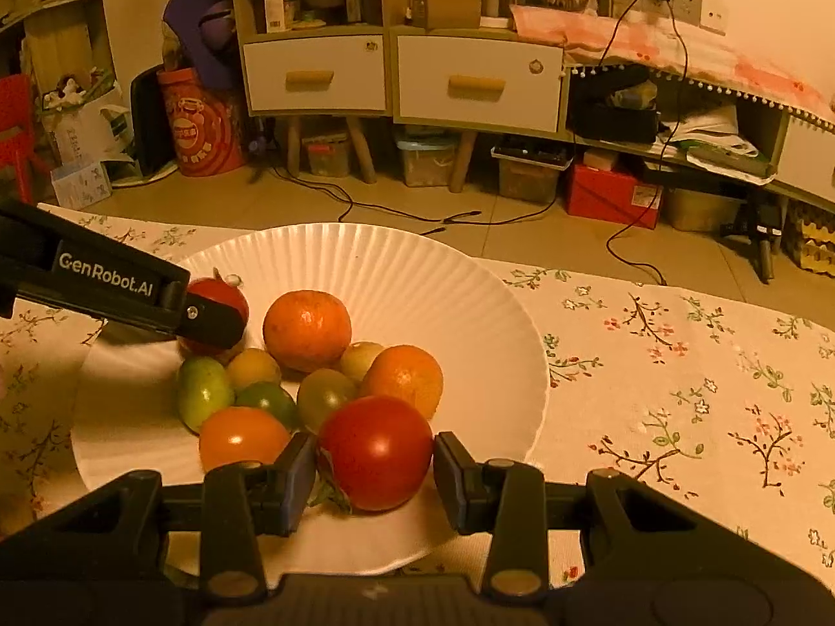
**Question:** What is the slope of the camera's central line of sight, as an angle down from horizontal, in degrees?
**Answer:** 40 deg

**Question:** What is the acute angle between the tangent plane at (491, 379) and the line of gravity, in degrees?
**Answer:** 59 deg

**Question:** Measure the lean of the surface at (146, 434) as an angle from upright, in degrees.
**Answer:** 60 deg

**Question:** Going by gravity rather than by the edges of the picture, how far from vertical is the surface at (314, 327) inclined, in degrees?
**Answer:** 52 deg

